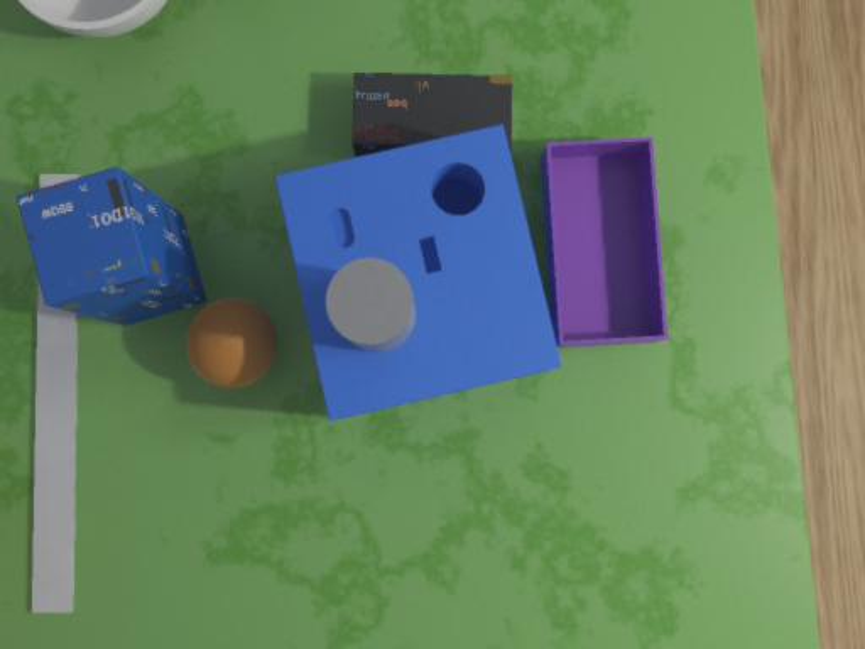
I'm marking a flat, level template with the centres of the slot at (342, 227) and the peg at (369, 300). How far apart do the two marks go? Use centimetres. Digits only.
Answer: 4.6
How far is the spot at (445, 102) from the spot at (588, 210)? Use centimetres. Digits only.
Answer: 10.1
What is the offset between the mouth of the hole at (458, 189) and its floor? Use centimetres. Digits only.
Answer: 3.4
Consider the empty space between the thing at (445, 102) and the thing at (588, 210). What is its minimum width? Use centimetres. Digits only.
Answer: 1.9
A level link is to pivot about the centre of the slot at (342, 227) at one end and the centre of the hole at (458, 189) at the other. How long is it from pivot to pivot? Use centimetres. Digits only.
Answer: 5.9
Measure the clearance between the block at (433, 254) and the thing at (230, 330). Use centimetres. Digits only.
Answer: 2.4
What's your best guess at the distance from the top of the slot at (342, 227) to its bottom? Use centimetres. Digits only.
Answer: 0.4
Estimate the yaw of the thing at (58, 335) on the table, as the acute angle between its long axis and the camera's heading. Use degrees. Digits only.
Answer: 2
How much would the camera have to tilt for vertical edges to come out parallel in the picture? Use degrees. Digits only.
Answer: 85
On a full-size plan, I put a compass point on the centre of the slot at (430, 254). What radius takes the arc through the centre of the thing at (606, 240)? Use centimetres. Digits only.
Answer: 9.6
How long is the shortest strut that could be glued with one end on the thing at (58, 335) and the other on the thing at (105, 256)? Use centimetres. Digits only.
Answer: 1.3
